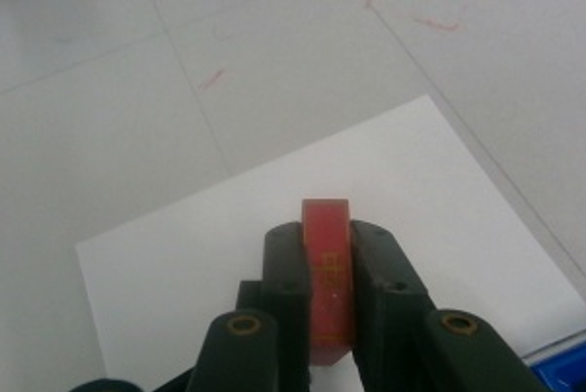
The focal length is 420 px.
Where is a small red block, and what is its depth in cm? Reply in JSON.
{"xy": [328, 283], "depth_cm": 9.2}
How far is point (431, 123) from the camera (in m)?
0.165
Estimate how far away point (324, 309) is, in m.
0.090
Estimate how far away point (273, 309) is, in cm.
7.7
